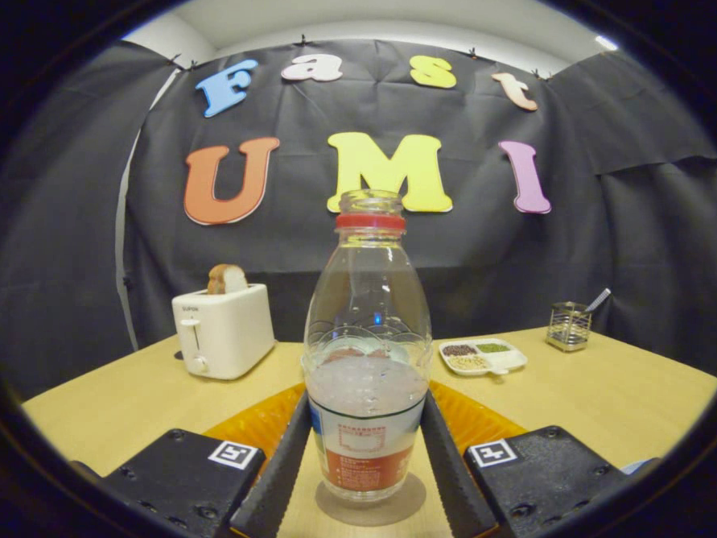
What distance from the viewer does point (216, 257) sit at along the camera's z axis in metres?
0.637

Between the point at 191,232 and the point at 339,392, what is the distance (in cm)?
74.3

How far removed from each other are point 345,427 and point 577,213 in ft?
3.463

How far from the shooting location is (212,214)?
0.645 metres

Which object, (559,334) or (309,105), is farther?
(309,105)

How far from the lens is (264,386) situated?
359 mm

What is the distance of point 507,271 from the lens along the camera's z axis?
2.210 feet

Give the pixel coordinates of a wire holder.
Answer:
(569,325)

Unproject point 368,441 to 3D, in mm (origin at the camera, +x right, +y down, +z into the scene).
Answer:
(4, 84, 90)

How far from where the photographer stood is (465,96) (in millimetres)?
711

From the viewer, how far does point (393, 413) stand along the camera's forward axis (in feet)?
0.299

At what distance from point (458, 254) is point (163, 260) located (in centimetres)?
84.5

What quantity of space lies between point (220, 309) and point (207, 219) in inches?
16.58

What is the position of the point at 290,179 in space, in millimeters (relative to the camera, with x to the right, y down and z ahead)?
(-182, -280, 660)

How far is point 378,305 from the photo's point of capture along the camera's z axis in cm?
9.9

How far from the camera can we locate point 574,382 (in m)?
0.283

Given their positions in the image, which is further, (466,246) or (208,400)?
(466,246)

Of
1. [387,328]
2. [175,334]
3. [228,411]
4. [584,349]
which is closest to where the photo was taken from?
[387,328]
